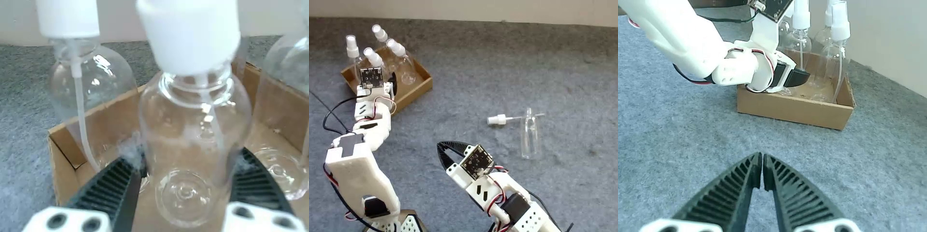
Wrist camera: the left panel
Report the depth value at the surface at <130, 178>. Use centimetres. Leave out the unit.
10.3

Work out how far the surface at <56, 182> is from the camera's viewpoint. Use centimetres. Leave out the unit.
12.3

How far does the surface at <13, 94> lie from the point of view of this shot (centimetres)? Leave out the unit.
27.2

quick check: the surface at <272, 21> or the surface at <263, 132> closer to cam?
surface at <263, 132>

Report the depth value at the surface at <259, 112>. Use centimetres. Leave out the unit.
16.9

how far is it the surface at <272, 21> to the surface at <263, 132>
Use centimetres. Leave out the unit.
17.2

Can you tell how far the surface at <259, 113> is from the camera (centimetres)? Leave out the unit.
16.9

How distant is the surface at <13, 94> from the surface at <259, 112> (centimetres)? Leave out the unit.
27.8

